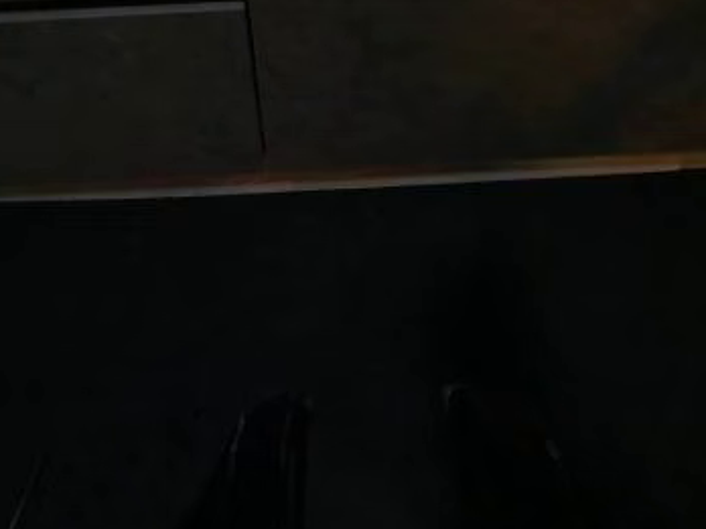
**Question:** What's the camera's distance to the spot at <110, 491>? Report lengths in centimeters.
**Answer:** 67.6cm

**Question:** For this photo, is the spot at <187, 262> or the spot at <540, 35> closer to the camera?
**Answer:** the spot at <540, 35>

**Question:** From where the camera sits, does the spot at <317, 27> lie nearer than the spot at <319, 203>? True or false?
**Answer:** true

**Question:** Is the spot at <140, 258> less than 140cm out from the lens? True or false?
**Answer:** true

**Question:** How far are the spot at <140, 258> and the spot at <187, 262> from each other? Report lengths in centimeters.
**Answer:** 4.2cm

**Question:** Estimate the distance between the camera and the spot at <33, 461>. Report lengths in centimeters.
**Answer:** 68.0cm

